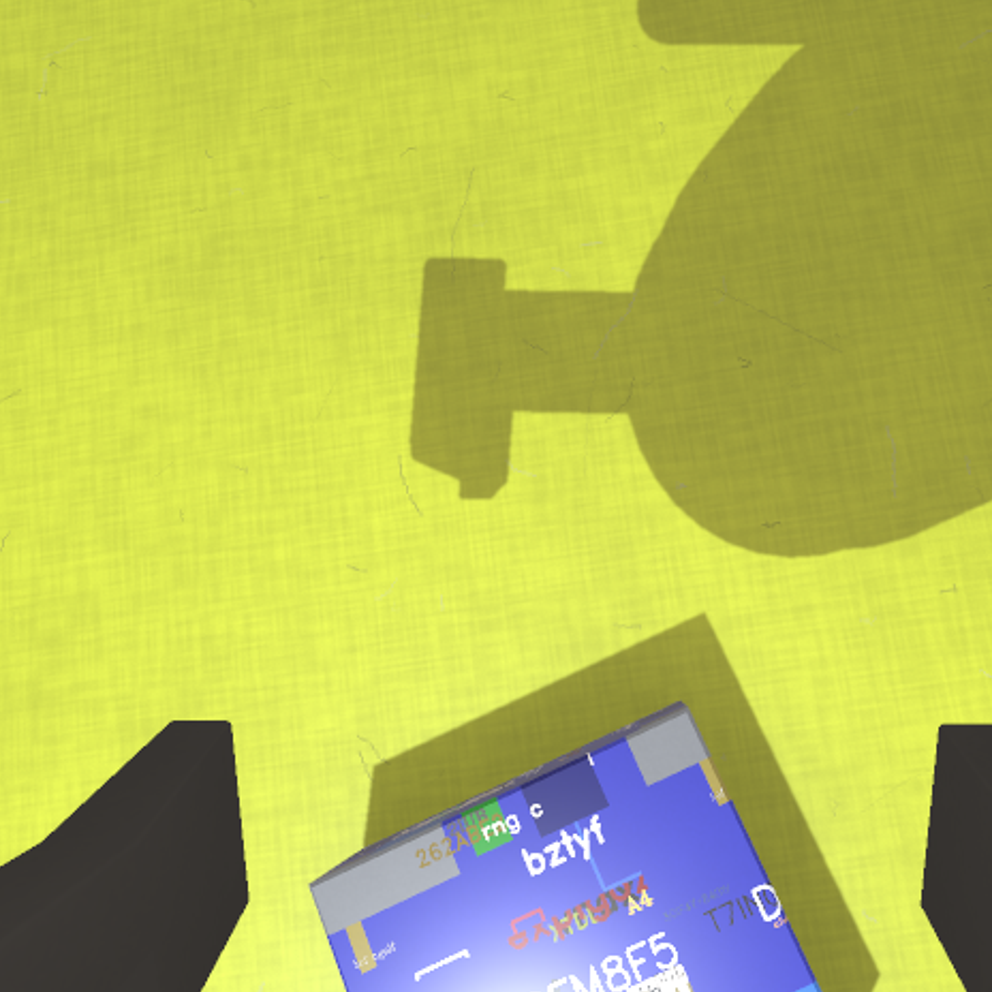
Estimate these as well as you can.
The planar move that aligns the end effector with the box at x=578, y=918 is 0 centimeters to the left and 6 centimeters down.
Measured from the fingertips in the gripper frame, the surface at x=775, y=116 lies 5 centimeters to the right, 10 centimeters up and 17 centimeters forward.
The sideways correction needed to align the end effector with the surface at x=937, y=603 is 8 centimeters to the right.
The fingertips would come level with the box at x=578, y=918 after a forward move of 6 centimeters.
The surface at x=937, y=603 is at a depth of 21 centimeters.
